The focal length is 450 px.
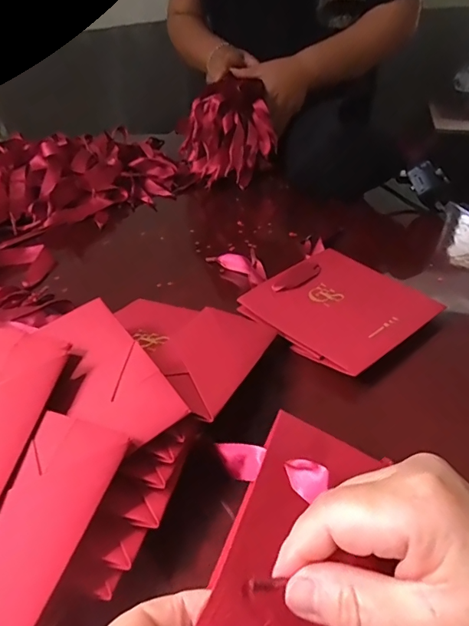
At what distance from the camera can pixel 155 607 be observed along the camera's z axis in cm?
17.8

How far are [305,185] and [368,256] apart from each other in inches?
5.85

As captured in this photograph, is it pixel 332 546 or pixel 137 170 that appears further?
pixel 137 170

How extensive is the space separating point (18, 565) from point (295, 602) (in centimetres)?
13.0

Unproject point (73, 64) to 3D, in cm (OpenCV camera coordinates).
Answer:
(-82.7, -127.1, 230.8)

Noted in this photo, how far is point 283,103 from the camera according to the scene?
80.9 cm

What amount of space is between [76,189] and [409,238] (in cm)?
51.5

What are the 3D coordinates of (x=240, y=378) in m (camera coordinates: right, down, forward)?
(0.004, 0.045, 0.309)

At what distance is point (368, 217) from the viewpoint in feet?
2.22

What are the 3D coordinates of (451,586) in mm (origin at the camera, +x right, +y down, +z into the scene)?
(74, 93, 154)

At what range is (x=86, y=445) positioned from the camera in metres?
0.25

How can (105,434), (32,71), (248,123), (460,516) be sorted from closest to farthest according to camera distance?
(460,516)
(105,434)
(248,123)
(32,71)

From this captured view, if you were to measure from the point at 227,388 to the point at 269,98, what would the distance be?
66.6 centimetres

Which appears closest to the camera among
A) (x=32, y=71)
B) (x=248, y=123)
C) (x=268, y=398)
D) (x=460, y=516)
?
(x=460, y=516)

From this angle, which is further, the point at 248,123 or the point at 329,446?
the point at 248,123

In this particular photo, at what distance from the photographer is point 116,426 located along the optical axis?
25.9cm

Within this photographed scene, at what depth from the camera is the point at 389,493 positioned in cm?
16.8

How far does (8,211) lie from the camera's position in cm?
63.2

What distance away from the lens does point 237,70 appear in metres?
0.84

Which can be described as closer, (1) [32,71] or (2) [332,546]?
(2) [332,546]

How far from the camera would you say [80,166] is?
725 millimetres

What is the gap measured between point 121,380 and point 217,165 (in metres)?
0.58
